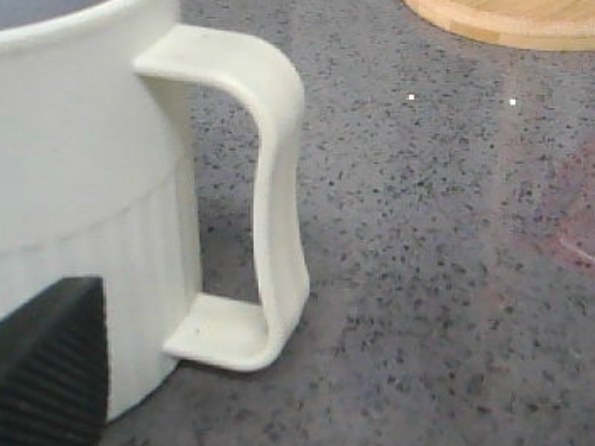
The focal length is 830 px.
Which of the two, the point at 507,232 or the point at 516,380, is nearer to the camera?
the point at 516,380

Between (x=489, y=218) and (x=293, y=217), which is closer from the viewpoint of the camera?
(x=293, y=217)

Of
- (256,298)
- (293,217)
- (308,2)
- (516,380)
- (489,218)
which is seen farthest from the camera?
(308,2)

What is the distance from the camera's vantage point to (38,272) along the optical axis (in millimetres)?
163

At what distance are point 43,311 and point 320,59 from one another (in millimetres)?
251

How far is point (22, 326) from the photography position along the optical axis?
0.100m

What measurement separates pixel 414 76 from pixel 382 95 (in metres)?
0.021

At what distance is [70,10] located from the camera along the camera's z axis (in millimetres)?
205

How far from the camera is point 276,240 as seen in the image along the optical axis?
6.82 inches

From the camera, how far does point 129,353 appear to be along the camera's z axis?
7.39 inches

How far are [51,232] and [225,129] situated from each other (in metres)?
0.144

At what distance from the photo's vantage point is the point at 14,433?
9.4 centimetres

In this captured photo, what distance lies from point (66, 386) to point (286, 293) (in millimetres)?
79

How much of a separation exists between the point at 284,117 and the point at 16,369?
76mm

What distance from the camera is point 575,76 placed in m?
0.320

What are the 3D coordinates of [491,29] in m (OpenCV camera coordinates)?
(0.082, -0.082, 0.343)

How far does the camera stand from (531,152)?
0.912 feet

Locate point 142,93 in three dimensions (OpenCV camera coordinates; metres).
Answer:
(-0.029, -0.024, 0.157)

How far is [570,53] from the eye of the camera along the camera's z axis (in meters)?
0.336

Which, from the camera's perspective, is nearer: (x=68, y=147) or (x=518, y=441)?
(x=68, y=147)

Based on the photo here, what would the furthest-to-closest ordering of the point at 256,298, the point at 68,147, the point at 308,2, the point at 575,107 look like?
the point at 308,2
the point at 575,107
the point at 256,298
the point at 68,147

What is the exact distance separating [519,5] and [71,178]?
0.253 meters

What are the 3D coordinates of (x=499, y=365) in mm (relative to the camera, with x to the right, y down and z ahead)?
(49, 35, 204)
